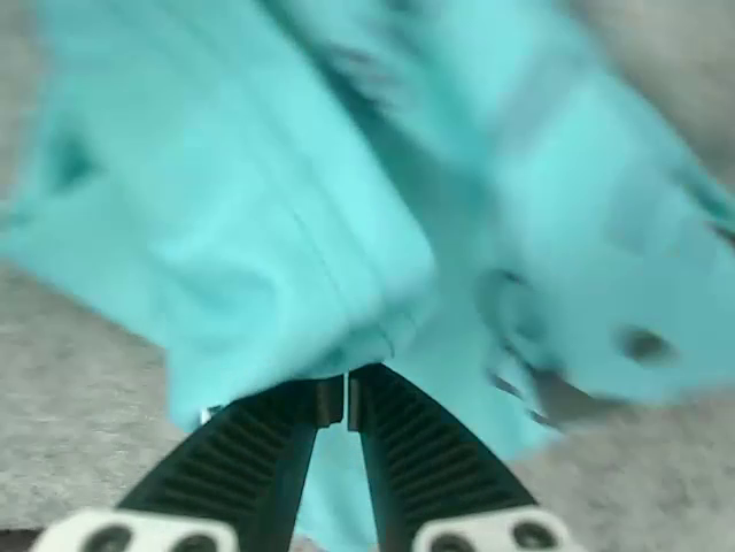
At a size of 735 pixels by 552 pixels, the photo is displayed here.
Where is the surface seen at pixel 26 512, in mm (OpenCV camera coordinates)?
(-153, 109, 236)

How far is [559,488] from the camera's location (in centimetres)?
20.4

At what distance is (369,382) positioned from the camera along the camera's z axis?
119 mm

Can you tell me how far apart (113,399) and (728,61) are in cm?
21.3

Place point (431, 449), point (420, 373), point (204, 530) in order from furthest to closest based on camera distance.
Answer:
point (420, 373) > point (431, 449) > point (204, 530)

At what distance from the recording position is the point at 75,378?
0.188 meters

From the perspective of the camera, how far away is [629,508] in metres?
0.209

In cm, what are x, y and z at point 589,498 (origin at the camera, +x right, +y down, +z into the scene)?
(8.9, 8.9, 20.6)

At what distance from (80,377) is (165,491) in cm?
12.6

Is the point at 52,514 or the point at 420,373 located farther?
the point at 52,514

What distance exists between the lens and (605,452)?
19.0cm

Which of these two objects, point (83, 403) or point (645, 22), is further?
point (83, 403)

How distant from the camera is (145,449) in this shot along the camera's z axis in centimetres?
20.7

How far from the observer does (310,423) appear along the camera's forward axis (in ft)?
0.375

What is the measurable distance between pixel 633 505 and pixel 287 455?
175mm

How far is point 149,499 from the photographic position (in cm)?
8.0

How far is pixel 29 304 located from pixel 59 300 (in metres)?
0.011

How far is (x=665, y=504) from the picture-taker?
20.6cm

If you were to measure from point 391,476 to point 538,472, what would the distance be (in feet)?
0.432

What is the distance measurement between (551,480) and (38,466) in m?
0.209

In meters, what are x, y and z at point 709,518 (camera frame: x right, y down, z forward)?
(0.141, 0.100, 0.210)

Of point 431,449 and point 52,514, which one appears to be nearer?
point 431,449

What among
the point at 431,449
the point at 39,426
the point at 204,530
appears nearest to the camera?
the point at 204,530
